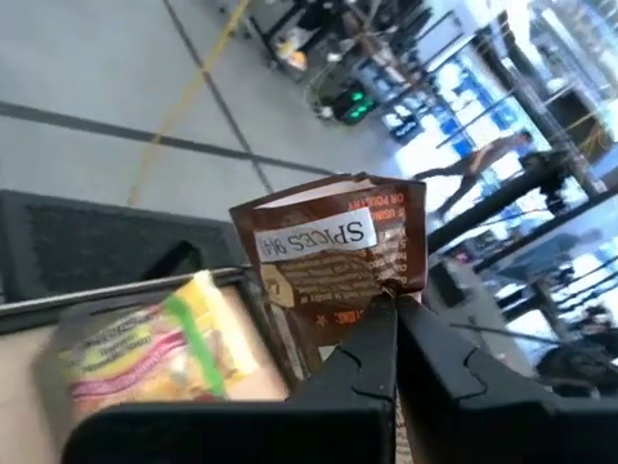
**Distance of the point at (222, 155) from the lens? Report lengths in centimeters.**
261.8 centimeters

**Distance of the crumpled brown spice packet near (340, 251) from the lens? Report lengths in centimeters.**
11.0 centimeters

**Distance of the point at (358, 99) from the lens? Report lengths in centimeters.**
457.9 centimeters

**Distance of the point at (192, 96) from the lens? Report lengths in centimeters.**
276.0 centimeters

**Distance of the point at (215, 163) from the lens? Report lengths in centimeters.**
251.1 centimeters

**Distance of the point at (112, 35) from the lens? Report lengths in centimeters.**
246.1 centimeters

